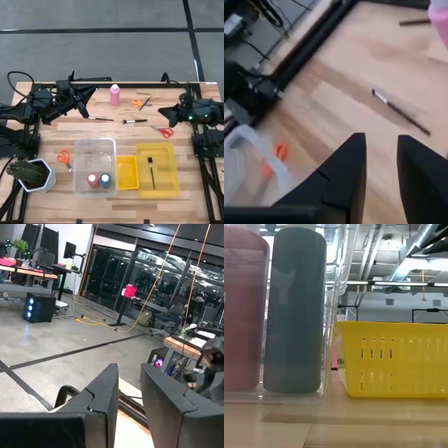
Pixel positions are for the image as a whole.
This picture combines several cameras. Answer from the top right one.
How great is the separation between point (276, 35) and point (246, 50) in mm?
453

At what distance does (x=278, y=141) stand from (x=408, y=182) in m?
0.581

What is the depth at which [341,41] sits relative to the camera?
71.7 cm

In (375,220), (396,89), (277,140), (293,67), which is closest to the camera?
(375,220)

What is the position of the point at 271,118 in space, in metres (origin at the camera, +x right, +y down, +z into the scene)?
(-0.147, 0.013, 0.718)

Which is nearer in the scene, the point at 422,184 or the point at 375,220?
the point at 422,184

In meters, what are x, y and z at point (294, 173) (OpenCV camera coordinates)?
(-0.075, 0.111, 0.569)

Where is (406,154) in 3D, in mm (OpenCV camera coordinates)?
(21, 12, 90)

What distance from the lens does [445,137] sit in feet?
1.363

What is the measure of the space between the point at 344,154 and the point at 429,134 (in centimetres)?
37.2

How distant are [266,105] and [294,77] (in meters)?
0.094

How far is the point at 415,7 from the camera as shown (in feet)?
1.989

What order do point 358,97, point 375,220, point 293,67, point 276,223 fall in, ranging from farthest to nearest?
point 293,67 → point 358,97 → point 375,220 → point 276,223

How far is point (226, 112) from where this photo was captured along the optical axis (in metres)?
0.855

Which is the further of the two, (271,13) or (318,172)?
(271,13)

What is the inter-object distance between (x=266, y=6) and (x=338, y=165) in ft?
5.229

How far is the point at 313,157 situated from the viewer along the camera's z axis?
0.560m

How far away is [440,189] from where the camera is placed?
0.216 ft

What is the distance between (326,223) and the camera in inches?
1.65

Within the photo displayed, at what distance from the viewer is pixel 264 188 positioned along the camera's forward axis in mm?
599

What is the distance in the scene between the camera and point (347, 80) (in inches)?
24.31

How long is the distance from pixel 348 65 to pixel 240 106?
30.0 centimetres

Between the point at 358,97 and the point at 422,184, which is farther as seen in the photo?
the point at 358,97
